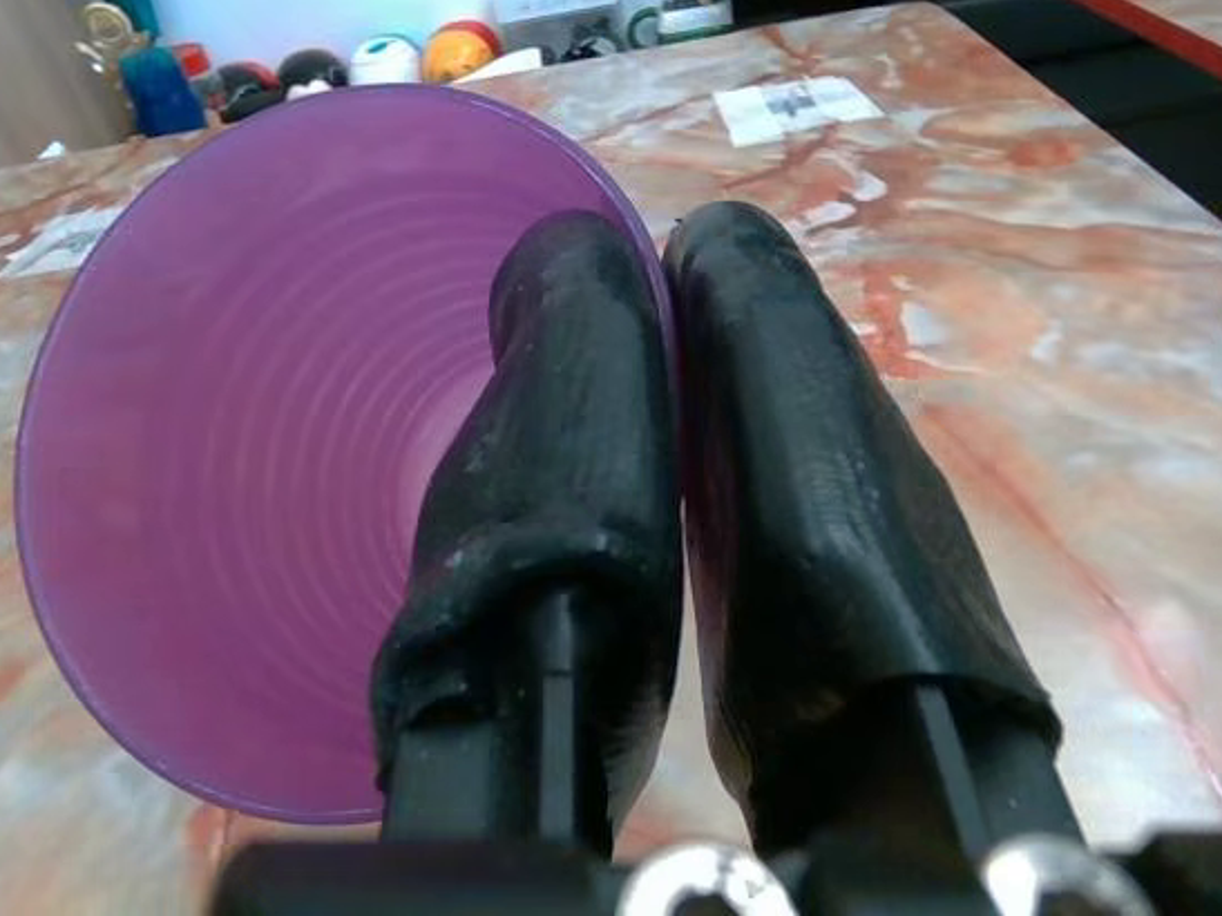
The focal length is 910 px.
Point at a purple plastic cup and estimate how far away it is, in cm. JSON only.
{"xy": [262, 369], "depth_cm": 12.4}
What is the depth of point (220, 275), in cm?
11.3
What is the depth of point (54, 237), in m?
0.701
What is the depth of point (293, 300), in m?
0.124
